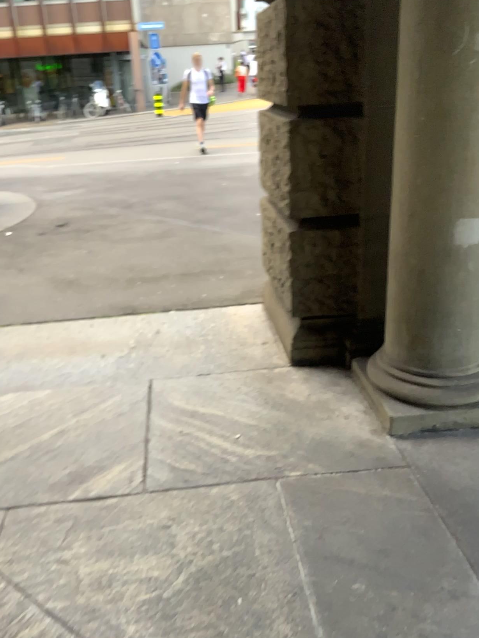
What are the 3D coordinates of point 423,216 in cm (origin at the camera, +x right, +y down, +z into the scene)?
(72, -40, 246)

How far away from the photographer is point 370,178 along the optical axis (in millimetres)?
2964

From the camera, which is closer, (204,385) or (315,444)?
(315,444)

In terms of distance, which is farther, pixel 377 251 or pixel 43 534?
pixel 377 251

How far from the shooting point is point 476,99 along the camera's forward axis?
2.23 m

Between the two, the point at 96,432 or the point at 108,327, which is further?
the point at 108,327

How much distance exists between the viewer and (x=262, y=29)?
2750mm

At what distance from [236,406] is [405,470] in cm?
84

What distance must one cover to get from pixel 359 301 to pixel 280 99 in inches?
41.6

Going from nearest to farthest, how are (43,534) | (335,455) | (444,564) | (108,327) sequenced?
(444,564), (43,534), (335,455), (108,327)

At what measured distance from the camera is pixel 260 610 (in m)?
1.80

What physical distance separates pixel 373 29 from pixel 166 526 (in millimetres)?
2228

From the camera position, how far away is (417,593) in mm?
1832

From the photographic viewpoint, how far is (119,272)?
4895 millimetres

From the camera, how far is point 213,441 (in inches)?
103

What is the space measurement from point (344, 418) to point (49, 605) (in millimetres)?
1407

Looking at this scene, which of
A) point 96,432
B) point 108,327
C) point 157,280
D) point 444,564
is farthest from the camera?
point 157,280

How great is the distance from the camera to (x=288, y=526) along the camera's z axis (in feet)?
6.97

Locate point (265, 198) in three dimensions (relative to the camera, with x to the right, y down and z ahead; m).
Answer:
(0.14, -0.62, 3.25)

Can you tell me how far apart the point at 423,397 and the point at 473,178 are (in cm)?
91

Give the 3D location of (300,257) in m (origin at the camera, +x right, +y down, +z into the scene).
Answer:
(0.30, -0.30, 3.09)

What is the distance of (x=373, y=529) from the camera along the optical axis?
6.85 ft

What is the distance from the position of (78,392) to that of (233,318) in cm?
116
